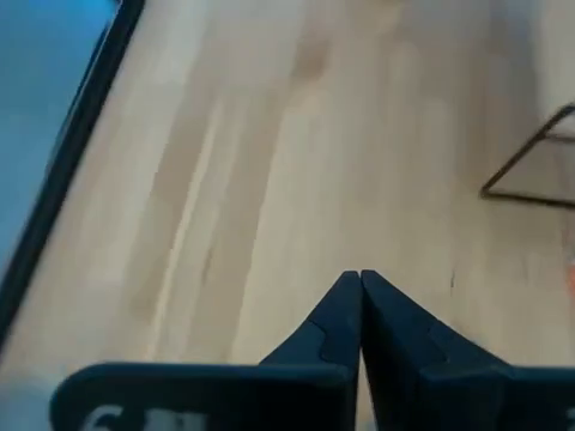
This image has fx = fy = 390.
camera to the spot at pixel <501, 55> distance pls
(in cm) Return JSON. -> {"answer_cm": 56.0}
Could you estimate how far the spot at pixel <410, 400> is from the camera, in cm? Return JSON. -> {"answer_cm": 6.0}
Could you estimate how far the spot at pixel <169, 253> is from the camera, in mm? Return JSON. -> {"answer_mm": 465}
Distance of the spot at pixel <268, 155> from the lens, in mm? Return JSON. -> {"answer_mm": 509}
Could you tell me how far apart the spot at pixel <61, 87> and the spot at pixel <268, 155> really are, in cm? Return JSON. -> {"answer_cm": 31.6}
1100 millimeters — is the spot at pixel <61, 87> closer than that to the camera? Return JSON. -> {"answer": true}
